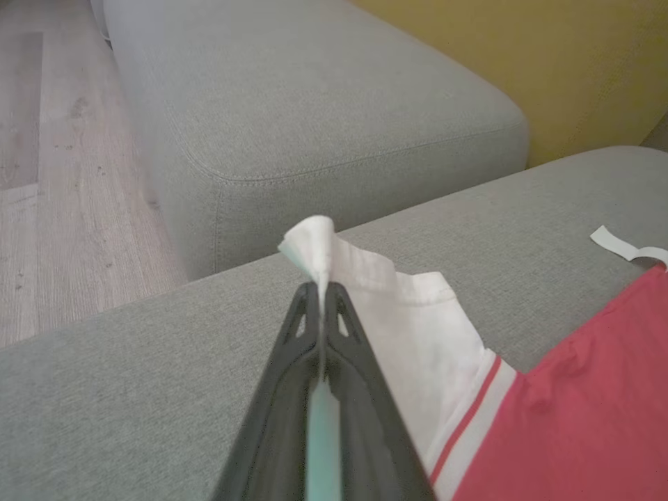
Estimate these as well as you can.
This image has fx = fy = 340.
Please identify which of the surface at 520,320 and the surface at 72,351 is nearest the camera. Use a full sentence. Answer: Of the two, the surface at 520,320 and the surface at 72,351, the one nearest the camera is the surface at 72,351.
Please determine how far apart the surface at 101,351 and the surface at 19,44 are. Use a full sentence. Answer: The direct distance between the surface at 101,351 and the surface at 19,44 works out to 1853 millimetres.
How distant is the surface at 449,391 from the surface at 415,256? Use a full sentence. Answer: The surface at 415,256 and the surface at 449,391 are 119 millimetres apart.
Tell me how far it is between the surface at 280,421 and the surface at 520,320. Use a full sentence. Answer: The direct distance between the surface at 280,421 and the surface at 520,320 works out to 200 millimetres.
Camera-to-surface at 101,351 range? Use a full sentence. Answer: The image puts the surface at 101,351 at a depth of 186 millimetres.
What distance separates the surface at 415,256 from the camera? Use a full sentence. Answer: The distance between the camera and the surface at 415,256 comes out to 258 millimetres.
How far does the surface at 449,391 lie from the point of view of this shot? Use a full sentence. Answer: In this image, the depth of the surface at 449,391 is roughly 157 millimetres.
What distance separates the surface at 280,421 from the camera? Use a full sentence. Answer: The distance between the lens and the surface at 280,421 is 60 millimetres.
